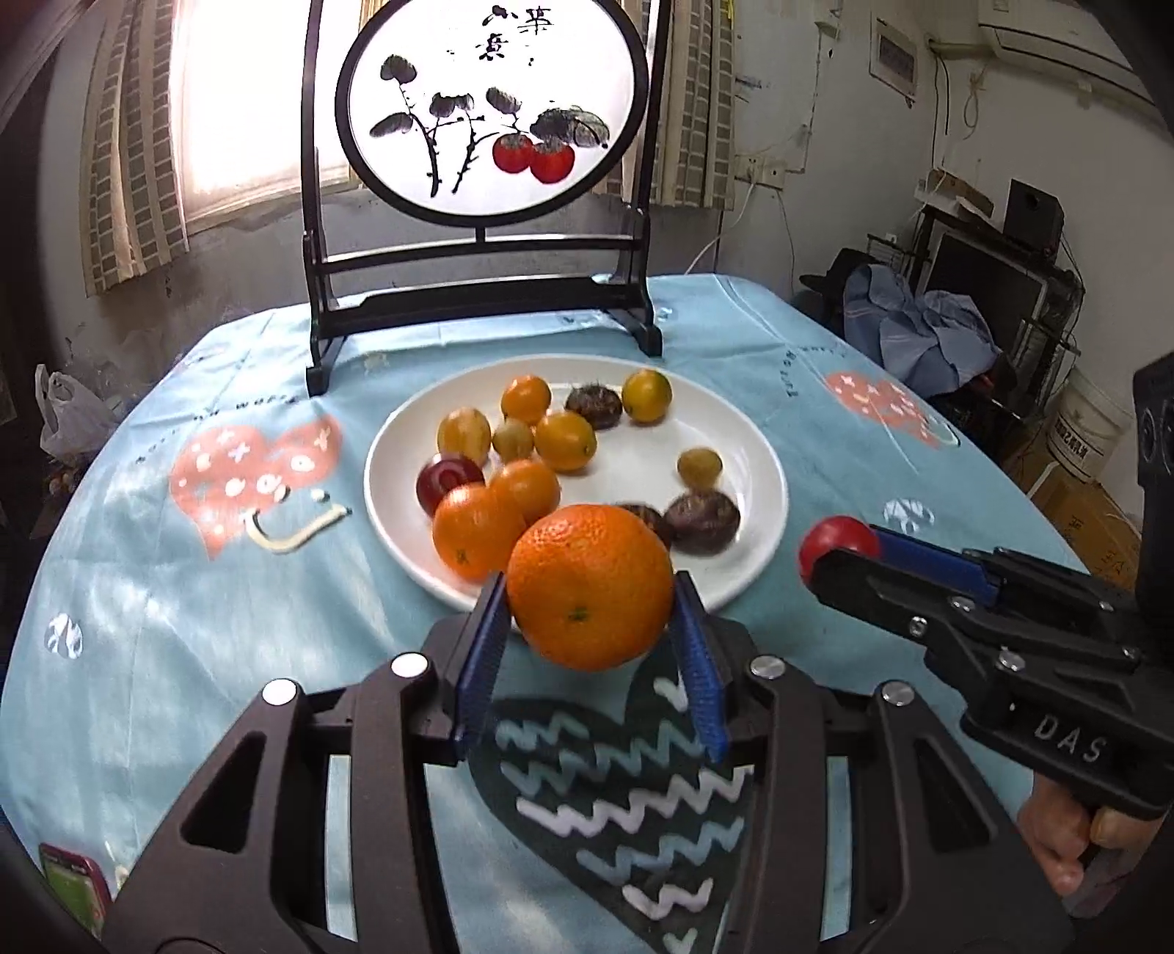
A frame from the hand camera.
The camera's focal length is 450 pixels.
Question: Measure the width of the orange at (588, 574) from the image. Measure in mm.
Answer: around 42 millimetres

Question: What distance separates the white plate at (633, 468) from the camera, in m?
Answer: around 0.307 metres

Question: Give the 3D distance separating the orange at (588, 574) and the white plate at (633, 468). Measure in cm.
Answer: around 20.8 centimetres

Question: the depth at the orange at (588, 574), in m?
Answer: around 0.103 metres

